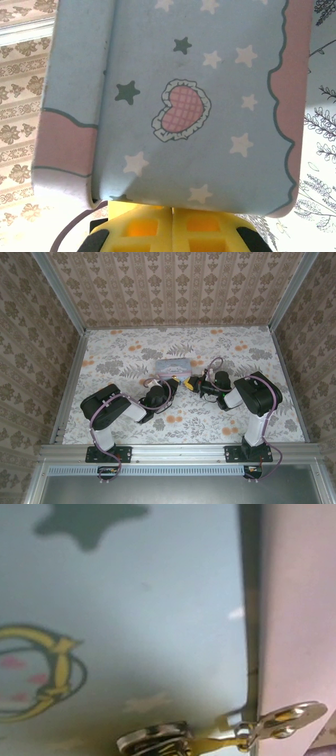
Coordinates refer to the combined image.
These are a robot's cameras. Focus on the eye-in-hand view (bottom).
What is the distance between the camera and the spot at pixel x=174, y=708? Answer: about 71 mm
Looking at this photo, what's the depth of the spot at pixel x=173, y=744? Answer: about 77 mm
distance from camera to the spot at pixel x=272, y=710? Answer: about 74 mm
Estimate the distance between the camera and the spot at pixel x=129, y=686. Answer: about 63 mm
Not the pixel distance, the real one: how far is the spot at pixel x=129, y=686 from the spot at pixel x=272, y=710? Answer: about 26 mm
